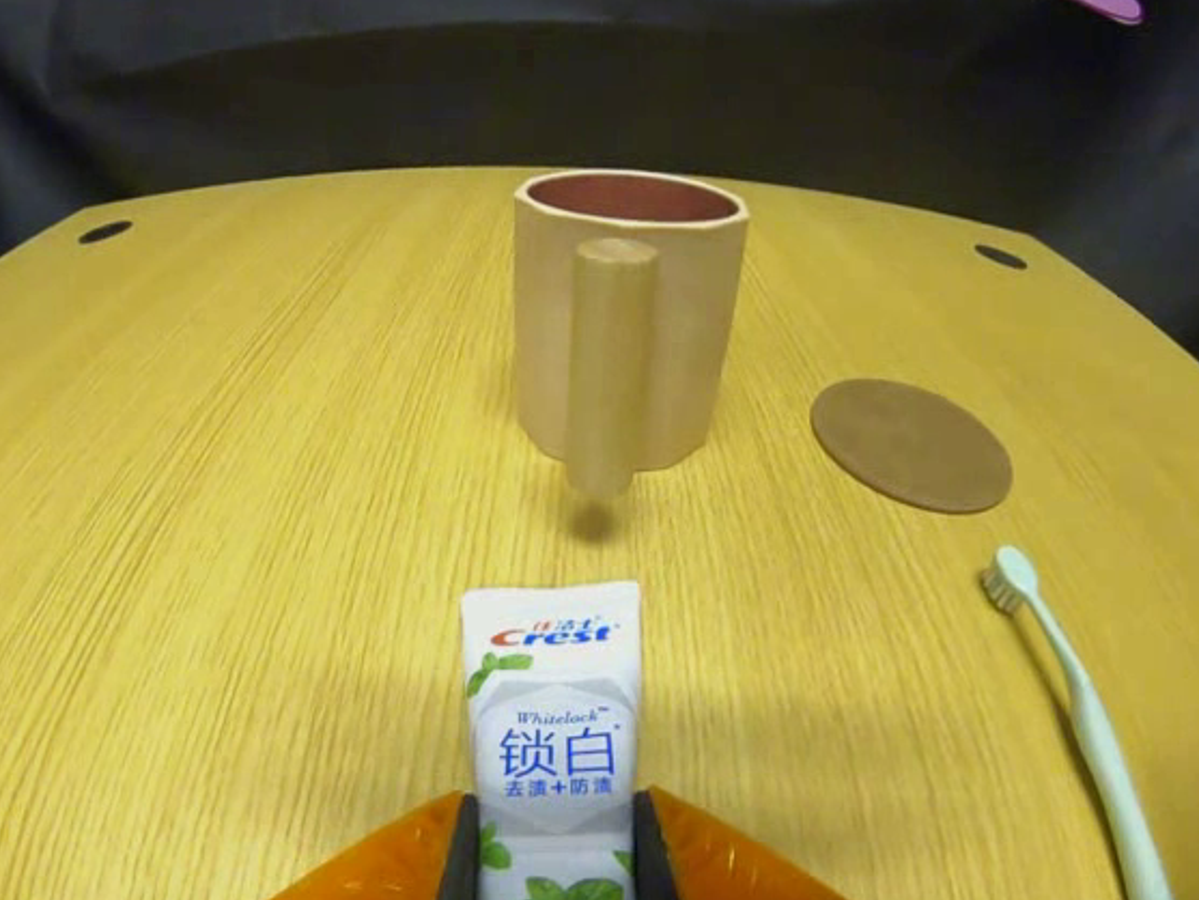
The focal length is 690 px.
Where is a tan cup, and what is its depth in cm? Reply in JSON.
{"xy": [640, 252], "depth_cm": 16.5}
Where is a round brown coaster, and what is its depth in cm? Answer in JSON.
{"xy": [898, 436], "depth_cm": 26.2}
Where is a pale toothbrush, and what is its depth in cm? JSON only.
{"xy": [1012, 575], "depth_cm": 19.5}
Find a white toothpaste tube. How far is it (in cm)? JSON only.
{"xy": [554, 640], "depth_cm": 13.2}
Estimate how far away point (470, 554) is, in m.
0.212
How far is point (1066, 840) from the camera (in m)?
0.138
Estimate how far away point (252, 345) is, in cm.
30.2
